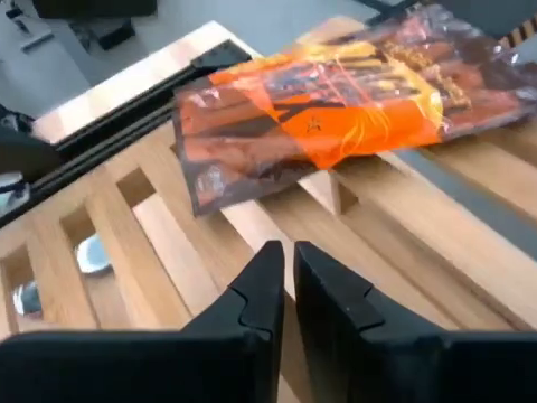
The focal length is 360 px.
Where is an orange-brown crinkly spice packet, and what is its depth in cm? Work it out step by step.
Pixel: (368, 95)
Opposite edges: (176, 148), (511, 48)
Span in pixels = √((511 − 176)² + (148 − 48)²) = 350 px
Real span ≈ 12.9 cm
Depth = focal length × real span ÷ span in pixels = 360 × 12.9 ÷ 350 = 13.3 cm
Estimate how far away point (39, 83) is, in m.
2.08
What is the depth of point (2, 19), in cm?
278.3
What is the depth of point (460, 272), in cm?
9.9
